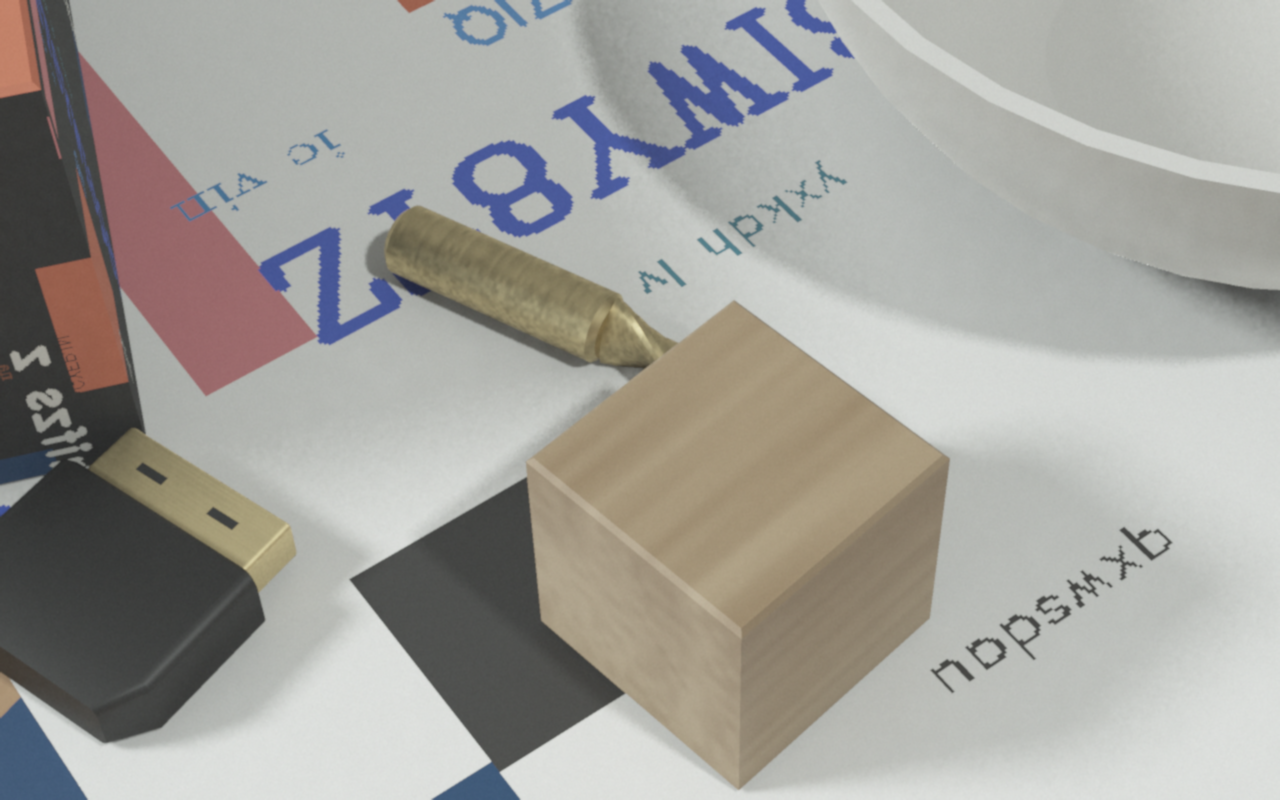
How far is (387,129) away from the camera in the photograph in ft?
1.20

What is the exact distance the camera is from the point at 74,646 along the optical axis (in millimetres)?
297

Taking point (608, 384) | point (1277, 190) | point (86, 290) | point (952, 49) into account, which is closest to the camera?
point (1277, 190)

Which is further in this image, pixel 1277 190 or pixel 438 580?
pixel 438 580

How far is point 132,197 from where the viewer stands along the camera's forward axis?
1.177 ft

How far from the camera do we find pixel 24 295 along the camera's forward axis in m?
0.30

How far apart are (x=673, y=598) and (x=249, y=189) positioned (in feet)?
0.39

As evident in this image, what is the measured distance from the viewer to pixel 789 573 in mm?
272

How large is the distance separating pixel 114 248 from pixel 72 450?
4.1 centimetres

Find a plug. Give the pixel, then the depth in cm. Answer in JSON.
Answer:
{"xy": [131, 585], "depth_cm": 30.2}

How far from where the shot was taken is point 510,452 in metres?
0.33

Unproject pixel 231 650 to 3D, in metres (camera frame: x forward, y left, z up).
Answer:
(0.306, 0.052, -0.032)

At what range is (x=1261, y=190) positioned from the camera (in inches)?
11.03

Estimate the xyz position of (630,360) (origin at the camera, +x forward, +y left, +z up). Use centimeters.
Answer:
(33.2, 0.1, 0.5)

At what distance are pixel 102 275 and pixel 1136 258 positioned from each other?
0.13m

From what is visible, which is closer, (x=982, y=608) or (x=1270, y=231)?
(x=1270, y=231)

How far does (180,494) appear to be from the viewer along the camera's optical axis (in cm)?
31.3

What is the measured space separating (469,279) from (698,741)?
78mm
